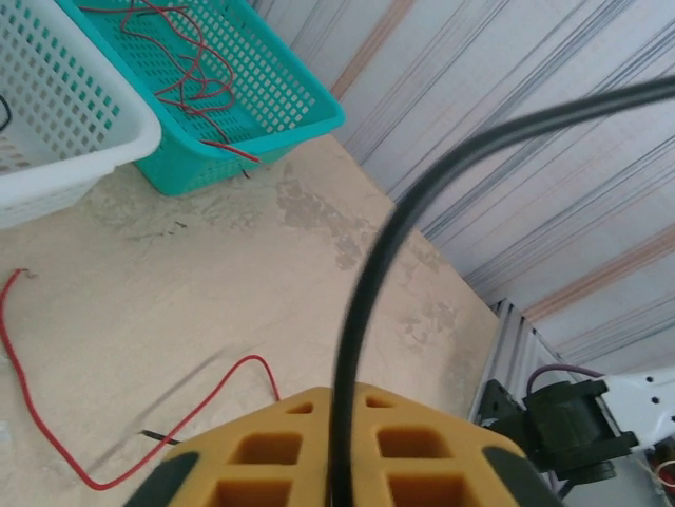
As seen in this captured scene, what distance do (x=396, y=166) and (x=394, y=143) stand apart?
4.1cm

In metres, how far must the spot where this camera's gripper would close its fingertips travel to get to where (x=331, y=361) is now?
0.34

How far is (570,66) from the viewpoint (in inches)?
22.13

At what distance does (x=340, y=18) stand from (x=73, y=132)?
1.664 ft

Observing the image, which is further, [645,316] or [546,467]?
[645,316]

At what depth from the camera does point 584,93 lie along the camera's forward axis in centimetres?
56.6

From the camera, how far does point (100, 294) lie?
32.2cm

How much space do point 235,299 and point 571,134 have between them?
52.8cm

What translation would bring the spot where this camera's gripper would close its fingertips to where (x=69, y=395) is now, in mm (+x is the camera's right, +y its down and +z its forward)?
(-178, 63, 179)

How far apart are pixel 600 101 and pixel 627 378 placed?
41.4 centimetres

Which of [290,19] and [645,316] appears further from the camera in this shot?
[290,19]

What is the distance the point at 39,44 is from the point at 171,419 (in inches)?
12.22

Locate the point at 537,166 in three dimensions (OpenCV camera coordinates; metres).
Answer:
(0.314, -0.130, 0.629)

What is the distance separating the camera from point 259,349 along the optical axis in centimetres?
38.0

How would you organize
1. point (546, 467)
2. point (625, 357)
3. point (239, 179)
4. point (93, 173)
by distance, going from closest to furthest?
point (93, 173) → point (546, 467) → point (239, 179) → point (625, 357)

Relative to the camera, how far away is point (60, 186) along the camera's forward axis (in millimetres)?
240

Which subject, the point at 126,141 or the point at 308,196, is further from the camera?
the point at 308,196

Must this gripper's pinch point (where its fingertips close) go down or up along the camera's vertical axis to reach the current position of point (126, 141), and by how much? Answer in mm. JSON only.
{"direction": "up", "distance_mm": 118}

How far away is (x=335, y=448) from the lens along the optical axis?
6.2 cm

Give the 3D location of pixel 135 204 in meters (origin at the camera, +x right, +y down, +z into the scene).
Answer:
(-0.187, -0.044, 0.387)

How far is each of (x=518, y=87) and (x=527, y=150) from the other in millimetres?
95

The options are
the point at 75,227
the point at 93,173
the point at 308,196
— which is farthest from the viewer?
the point at 308,196

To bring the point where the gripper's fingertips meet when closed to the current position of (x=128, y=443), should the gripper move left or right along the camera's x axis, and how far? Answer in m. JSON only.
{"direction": "left", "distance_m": 0.140}

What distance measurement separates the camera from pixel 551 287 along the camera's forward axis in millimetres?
689

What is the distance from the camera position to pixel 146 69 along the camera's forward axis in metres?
0.50

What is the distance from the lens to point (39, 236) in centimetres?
31.9

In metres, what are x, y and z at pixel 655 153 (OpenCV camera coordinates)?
(0.440, -0.132, 0.554)
